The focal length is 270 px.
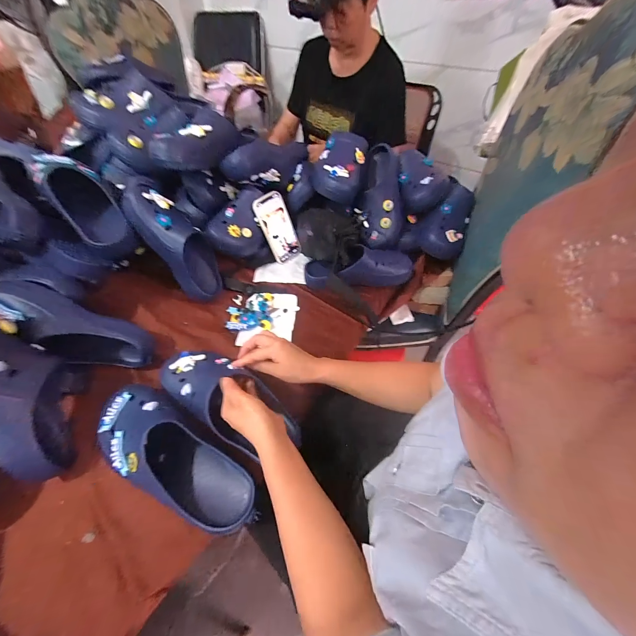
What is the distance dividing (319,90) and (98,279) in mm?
1026

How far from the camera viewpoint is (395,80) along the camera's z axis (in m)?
1.103

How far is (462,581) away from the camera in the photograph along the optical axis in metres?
0.162

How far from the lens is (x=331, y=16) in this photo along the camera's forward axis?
0.737m

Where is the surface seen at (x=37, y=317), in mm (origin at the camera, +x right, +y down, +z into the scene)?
(-478, -1, 467)

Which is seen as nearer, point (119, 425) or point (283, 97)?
point (119, 425)

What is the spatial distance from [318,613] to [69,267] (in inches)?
26.55

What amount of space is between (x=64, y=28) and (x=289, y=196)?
0.954m

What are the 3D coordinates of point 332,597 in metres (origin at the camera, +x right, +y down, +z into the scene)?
(0.016, 0.311, 0.305)

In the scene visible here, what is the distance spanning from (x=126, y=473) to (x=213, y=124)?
67.5 cm

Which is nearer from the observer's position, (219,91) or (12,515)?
(12,515)

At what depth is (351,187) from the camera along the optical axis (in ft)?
2.090

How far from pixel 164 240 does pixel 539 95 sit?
77.3cm

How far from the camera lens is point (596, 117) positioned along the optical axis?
14.67 inches

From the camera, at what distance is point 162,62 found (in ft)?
3.711

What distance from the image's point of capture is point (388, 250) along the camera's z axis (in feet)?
2.355

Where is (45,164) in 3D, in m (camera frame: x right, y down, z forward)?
(-0.555, -0.313, 0.558)

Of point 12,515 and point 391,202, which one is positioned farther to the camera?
point 391,202

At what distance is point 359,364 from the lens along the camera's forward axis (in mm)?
480

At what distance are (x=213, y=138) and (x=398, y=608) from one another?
76.6 cm

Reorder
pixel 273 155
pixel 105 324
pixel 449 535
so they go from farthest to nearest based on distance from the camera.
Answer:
pixel 273 155, pixel 105 324, pixel 449 535

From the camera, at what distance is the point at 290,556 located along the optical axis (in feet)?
1.067

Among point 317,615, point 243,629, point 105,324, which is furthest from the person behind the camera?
point 243,629
